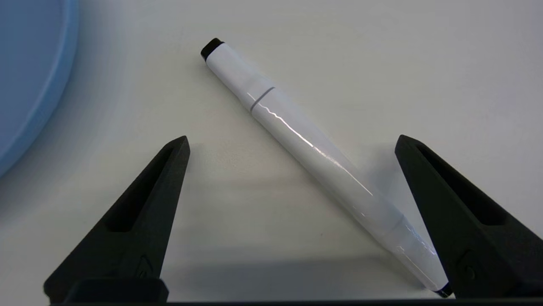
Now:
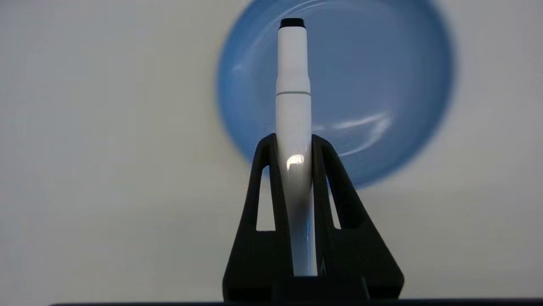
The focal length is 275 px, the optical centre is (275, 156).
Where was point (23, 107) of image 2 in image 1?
out of view
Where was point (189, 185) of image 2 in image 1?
out of view
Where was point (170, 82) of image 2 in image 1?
out of view
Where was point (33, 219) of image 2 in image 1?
out of view
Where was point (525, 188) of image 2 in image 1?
[214, 246]
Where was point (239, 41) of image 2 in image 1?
out of view
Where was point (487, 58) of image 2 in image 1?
[186, 30]
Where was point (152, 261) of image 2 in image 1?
out of view
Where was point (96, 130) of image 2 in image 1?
out of view
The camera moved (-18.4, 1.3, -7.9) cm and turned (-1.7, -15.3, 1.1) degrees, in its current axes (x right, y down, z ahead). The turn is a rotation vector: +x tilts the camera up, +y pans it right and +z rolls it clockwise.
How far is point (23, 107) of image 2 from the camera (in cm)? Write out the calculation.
Match in image 1: out of view, so can't triangulate
Depth by eye ≈ 35.7 cm
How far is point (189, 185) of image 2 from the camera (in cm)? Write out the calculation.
Match in image 1: out of view, so can't triangulate
Depth by eye ≈ 28.3 cm
